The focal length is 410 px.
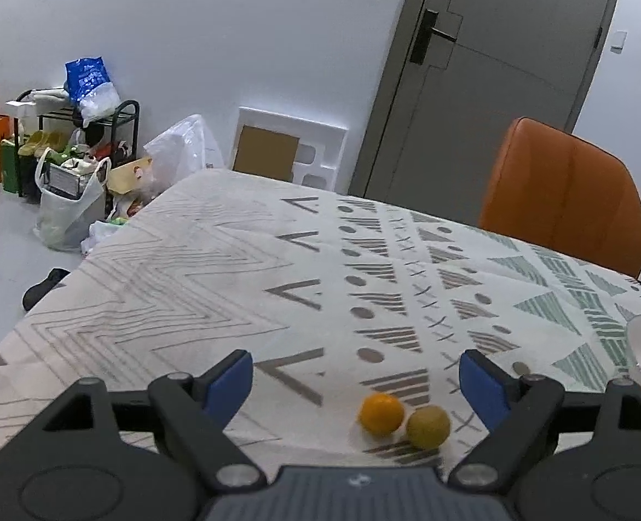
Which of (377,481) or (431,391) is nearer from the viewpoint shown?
(377,481)

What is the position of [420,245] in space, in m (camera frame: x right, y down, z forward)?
(0.107, -0.016, 0.432)

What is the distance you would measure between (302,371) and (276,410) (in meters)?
0.033

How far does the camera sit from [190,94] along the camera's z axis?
1.580 meters

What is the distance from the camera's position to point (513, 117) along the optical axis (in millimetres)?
1525

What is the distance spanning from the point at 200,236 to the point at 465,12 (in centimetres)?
152.3

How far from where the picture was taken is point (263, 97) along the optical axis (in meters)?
1.577

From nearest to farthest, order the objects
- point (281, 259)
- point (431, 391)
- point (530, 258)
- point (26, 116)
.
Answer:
1. point (431, 391)
2. point (281, 259)
3. point (530, 258)
4. point (26, 116)

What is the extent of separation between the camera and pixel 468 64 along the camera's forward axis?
1439 millimetres

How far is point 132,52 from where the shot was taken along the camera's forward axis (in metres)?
1.487

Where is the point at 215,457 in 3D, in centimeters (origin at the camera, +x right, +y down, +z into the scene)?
(-1.9, 3.5, 6.5)

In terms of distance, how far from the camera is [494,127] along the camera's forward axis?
155.7cm

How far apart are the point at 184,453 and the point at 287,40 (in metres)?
1.665

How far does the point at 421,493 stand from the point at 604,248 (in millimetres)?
941

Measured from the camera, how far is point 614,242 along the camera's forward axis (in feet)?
2.432

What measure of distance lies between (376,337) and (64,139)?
6.168 ft

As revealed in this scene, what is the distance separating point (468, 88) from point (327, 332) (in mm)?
1543

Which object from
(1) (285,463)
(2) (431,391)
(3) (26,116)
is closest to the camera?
(1) (285,463)

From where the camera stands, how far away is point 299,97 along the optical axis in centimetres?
157.3

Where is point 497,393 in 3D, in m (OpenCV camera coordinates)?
(0.051, 0.039, 0.108)

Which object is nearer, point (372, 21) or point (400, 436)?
point (400, 436)

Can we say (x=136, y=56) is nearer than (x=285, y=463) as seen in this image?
No

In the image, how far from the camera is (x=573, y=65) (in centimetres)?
136.8
